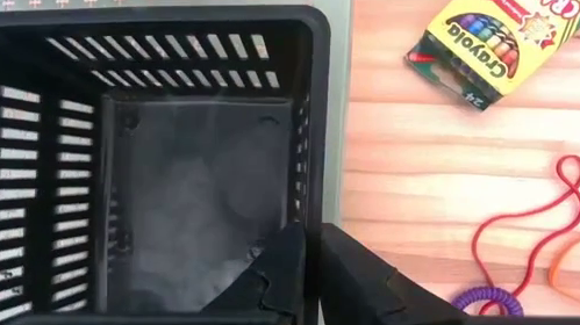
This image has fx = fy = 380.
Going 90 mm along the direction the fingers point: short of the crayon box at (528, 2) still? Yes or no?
yes
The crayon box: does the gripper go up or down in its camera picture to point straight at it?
To point right at the crayon box, the image-frame shift for the gripper is up.
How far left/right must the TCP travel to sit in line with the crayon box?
The arm's lateral step to align the jaws with the crayon box is 153 mm to the right.
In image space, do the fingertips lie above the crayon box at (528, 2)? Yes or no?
No.
